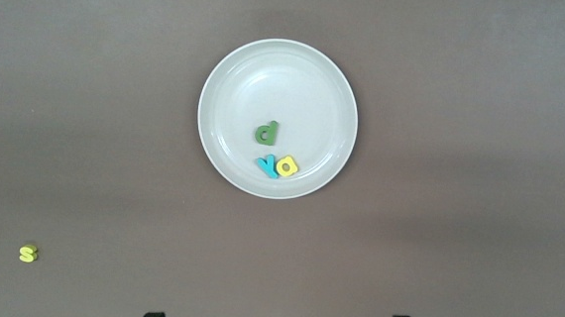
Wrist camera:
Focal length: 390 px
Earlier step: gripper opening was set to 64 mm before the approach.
is the beige plate at (236, 93) thinner than 44 centimetres across
yep
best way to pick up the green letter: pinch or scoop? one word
Pinch
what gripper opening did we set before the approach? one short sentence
The gripper opening was set to 64 mm.
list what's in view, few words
round plate, small colored letters, brown surface
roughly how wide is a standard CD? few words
about 12 cm across
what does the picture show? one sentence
A top-down view of a pale round plate on a brown surface with a few small colored letter pieces on it and one more off to the lower left.
